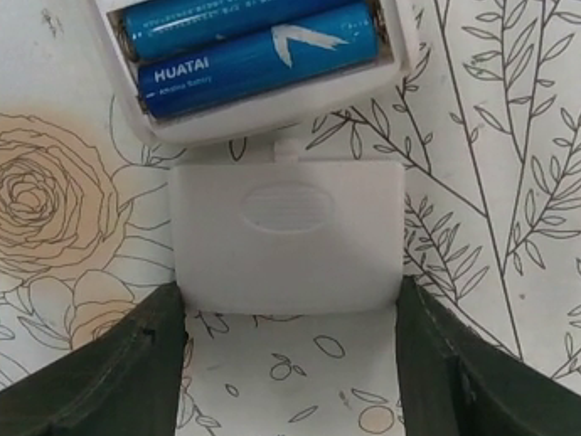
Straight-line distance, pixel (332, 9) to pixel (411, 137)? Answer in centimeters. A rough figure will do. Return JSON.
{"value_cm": 3}
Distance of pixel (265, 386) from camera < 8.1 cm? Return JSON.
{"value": false}
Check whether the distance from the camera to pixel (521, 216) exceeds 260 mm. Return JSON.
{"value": false}
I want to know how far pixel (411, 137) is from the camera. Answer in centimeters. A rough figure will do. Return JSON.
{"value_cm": 13}
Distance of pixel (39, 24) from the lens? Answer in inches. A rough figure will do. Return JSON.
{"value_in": 5}
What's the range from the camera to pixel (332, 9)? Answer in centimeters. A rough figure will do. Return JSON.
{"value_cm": 11}
